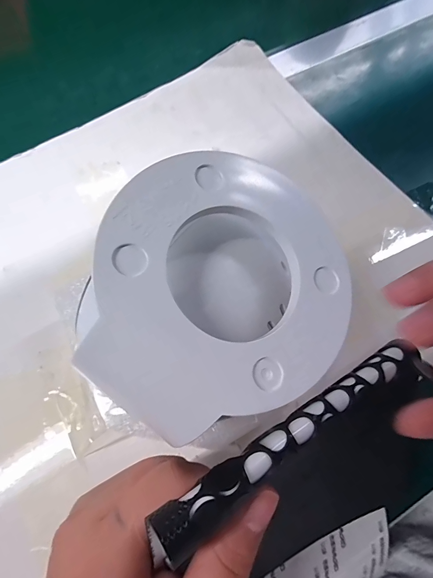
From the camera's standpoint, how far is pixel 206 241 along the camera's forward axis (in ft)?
0.435

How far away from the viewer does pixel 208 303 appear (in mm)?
126

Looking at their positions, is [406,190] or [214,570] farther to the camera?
[406,190]

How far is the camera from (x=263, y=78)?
0.336 meters

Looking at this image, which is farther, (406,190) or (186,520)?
(406,190)

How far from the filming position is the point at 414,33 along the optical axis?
361 mm

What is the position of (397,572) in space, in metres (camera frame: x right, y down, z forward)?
(0.130, 0.204, 0.238)

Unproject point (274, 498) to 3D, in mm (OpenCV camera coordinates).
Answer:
(21, 76, 121)

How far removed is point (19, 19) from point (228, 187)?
61.9 centimetres

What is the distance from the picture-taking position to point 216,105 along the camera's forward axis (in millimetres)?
330

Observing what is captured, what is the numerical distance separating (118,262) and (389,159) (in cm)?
28.9

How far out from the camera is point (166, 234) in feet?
0.363

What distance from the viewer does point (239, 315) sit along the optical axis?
0.426ft

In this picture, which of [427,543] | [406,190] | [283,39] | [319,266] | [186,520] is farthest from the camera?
[283,39]

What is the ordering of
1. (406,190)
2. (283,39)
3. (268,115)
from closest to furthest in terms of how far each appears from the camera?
1. (406,190)
2. (268,115)
3. (283,39)

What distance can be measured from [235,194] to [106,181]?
0.701 ft

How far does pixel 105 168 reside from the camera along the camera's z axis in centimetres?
30.3

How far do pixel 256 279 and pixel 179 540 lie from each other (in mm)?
89

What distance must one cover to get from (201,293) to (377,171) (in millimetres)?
250

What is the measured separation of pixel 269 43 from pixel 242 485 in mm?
556

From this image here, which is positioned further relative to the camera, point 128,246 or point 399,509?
point 399,509

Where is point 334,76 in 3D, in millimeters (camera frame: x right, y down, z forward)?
(123, -220, 344)

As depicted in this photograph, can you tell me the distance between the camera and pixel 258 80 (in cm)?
33.5
